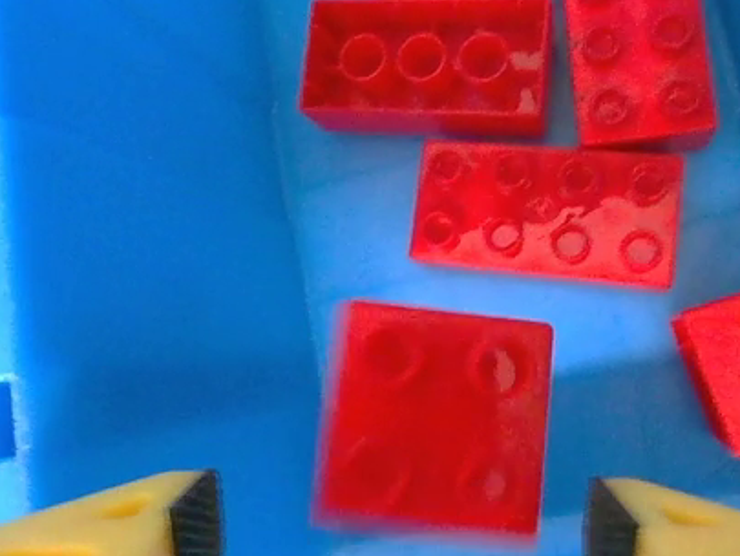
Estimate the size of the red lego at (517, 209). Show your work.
True size ≈ 6.1 cm
Opposite edges: (417, 201), (677, 223)
Apparent size = √((677 − 417)² + (223 − 201)²) = 261 px
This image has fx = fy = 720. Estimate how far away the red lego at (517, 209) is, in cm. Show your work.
Distance = focal length × true size / apparent size = 720 × 6.1 / 261 = 16.8 cm
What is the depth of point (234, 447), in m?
0.151
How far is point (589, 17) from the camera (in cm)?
17.7
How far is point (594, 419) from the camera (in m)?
0.186
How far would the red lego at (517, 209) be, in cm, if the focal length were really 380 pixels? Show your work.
Distance = focal length × true size / apparent size = 380 × 6.1 / 261 = 8.9 cm
